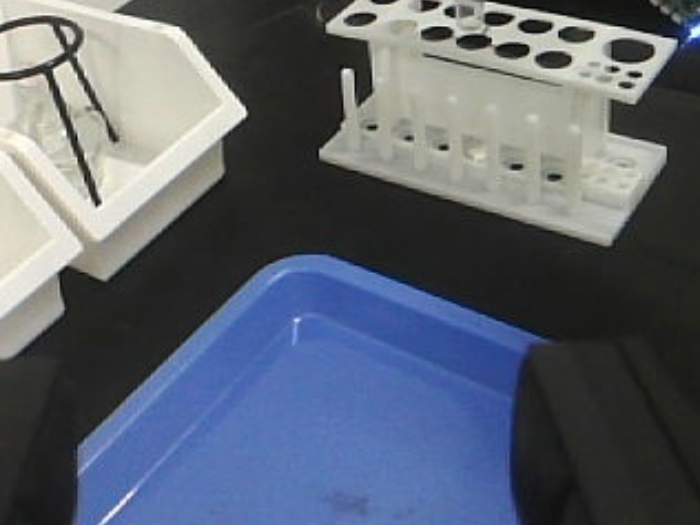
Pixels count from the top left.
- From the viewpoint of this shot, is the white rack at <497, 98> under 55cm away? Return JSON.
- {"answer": false}
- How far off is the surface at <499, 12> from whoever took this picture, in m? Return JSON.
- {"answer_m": 0.726}
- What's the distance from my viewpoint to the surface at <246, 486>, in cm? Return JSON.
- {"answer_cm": 57.6}
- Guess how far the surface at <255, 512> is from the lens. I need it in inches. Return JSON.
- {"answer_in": 22.2}
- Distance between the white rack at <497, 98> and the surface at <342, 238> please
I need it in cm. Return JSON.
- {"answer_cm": 13.5}
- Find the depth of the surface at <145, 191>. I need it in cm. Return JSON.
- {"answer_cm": 67.8}
